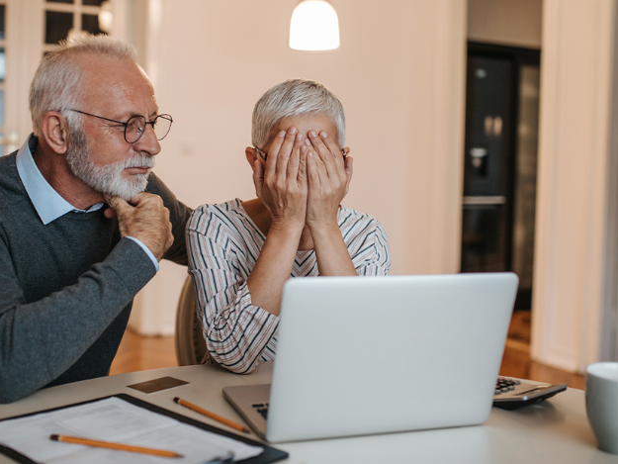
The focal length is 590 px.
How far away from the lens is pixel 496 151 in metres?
5.03

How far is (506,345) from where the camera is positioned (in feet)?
12.5

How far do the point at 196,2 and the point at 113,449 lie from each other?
3.57 metres

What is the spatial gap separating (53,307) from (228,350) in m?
0.29

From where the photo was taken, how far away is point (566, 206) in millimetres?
3357

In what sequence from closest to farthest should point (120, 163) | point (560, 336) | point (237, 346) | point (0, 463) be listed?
point (0, 463) < point (237, 346) < point (120, 163) < point (560, 336)

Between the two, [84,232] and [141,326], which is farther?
[141,326]

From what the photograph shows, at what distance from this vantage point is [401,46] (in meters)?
4.34

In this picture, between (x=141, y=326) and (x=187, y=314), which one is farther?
(x=141, y=326)

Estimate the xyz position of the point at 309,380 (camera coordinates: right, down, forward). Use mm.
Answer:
(0, 169, 672)

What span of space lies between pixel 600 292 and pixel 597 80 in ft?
3.67

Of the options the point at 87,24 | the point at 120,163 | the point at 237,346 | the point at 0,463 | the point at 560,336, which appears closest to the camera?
the point at 0,463

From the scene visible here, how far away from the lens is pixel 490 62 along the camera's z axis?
195 inches

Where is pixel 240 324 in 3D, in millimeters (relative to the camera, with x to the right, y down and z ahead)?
(-120, 162, 1035)

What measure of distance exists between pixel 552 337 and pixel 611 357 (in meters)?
0.32

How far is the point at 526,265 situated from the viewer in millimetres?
5195

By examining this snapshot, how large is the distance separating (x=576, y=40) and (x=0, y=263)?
128 inches

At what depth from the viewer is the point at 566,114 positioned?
11.0 feet

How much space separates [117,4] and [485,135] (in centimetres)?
306

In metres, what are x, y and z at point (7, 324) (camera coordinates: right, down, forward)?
(-0.45, 0.14, 0.87)

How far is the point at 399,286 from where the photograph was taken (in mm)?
674

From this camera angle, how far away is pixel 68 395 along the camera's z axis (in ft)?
2.84

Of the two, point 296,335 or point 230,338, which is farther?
point 230,338
